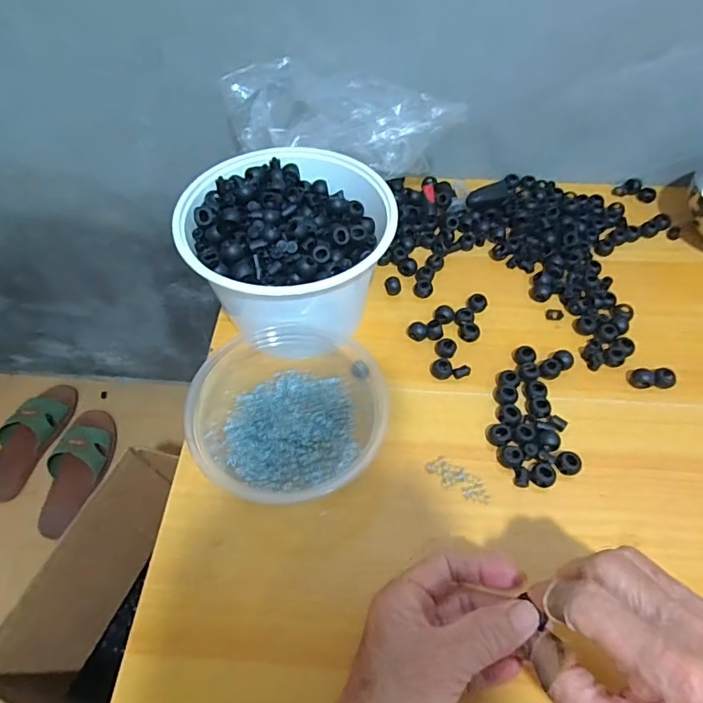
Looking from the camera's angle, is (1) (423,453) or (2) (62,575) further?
(2) (62,575)

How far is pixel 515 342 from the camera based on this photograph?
1.504ft

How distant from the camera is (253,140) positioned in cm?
52.1

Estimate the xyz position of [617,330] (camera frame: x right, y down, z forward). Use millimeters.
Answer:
(237, -19, 453)

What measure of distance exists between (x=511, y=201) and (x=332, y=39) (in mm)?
241

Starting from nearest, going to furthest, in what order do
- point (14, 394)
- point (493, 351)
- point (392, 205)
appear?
point (392, 205), point (493, 351), point (14, 394)

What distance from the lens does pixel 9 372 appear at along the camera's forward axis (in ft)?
3.471

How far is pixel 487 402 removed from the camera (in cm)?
42.3

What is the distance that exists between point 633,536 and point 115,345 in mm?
880

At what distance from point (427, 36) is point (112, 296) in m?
0.592

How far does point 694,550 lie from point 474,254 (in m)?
0.312

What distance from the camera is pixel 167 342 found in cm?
87.8

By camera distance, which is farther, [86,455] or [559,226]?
[86,455]

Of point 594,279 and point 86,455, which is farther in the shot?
point 86,455

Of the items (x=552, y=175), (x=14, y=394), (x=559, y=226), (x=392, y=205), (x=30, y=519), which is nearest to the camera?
(x=392, y=205)

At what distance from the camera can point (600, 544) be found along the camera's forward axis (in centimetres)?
35.4

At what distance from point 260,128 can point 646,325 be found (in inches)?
16.62

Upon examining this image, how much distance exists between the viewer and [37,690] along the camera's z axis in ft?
1.877

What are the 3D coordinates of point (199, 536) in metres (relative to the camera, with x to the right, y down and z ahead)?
(-0.107, 0.131, 0.359)

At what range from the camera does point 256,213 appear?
0.409 meters

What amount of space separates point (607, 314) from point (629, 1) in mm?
273

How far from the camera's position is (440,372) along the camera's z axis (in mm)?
433

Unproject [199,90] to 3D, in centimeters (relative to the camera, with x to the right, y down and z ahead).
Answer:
(-16.5, -28.4, 55.2)
